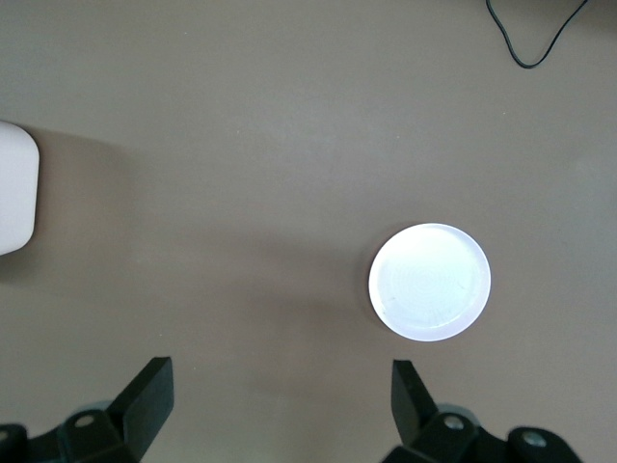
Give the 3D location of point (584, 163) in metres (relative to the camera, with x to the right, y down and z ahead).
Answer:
(0.416, -0.106, 0.561)

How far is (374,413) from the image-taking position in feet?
2.045

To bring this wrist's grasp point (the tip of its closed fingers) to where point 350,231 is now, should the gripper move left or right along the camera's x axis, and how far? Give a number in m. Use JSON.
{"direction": "right", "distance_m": 0.072}

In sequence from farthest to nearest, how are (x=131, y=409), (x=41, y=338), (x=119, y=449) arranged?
1. (x=41, y=338)
2. (x=131, y=409)
3. (x=119, y=449)

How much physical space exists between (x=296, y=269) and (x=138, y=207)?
26.8cm

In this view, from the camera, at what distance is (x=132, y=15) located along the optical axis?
1.804ft

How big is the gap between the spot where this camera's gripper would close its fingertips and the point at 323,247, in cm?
42.7

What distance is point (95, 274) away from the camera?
0.604 meters

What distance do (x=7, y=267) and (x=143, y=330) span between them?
0.801 ft

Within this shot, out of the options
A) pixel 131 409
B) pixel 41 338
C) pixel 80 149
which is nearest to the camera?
pixel 131 409

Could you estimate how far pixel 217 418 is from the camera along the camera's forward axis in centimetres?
63.2

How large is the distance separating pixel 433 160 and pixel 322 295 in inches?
10.67

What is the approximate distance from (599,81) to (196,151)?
61.0 cm

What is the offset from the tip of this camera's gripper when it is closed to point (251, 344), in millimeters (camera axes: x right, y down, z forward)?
(-88, 124, 449)

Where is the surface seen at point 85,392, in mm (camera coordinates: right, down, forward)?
(-386, 272, 631)

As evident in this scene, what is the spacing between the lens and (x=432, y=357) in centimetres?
60.8

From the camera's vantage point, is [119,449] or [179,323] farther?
[179,323]

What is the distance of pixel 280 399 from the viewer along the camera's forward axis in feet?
2.048

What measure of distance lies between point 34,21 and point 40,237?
12.90 inches

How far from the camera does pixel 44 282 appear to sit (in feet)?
1.994

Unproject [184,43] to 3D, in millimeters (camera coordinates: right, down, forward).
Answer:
(-189, -283, 553)

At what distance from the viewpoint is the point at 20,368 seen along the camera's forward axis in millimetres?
628

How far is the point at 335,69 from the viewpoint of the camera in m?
0.552

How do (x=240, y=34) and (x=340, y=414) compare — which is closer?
(x=240, y=34)

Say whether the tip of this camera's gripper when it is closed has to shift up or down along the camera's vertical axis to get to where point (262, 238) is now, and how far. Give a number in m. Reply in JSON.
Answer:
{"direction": "up", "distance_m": 0.051}

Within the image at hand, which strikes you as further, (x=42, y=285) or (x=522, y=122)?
(x=42, y=285)

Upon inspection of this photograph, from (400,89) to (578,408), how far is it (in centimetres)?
59.6
